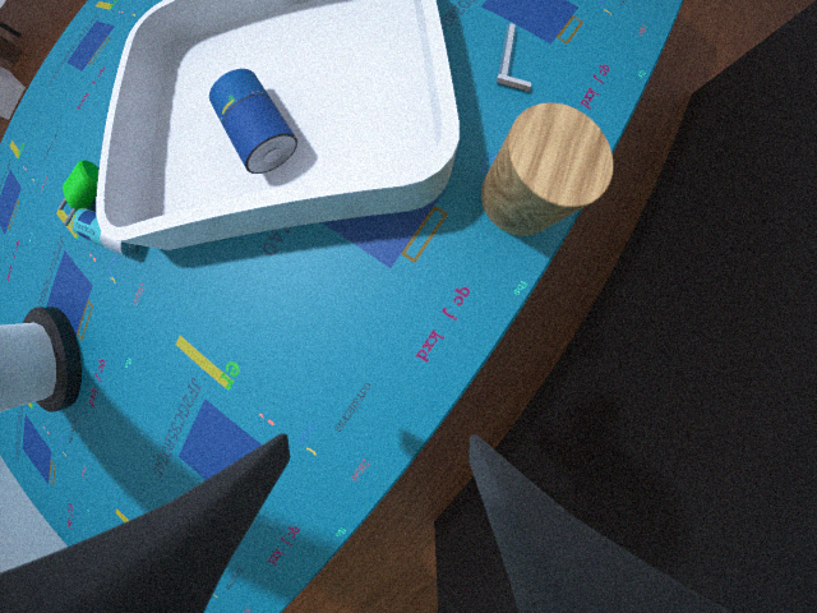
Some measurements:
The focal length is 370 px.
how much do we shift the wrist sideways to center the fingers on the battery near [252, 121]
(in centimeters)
Left by 7.1 centimeters
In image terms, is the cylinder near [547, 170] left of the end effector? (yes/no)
No
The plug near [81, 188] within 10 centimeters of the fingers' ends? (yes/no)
No
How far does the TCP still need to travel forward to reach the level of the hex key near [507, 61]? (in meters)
About 0.077 meters
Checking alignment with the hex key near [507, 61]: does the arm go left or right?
Right
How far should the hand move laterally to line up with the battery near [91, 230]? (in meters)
Left by 0.212 meters
